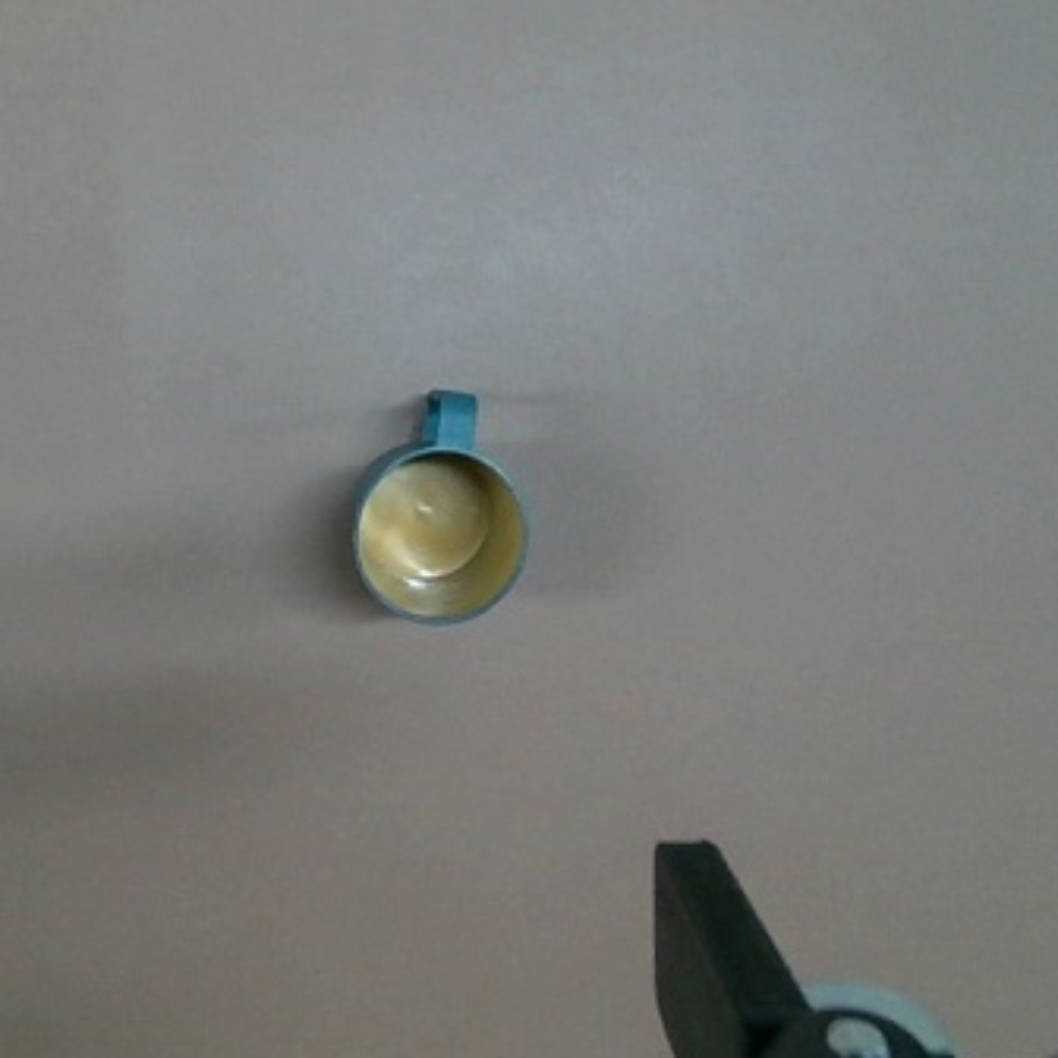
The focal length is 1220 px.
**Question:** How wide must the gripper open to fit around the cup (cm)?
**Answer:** About 8.5 centimetres.

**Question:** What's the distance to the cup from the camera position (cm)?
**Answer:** About 64.5 centimetres.

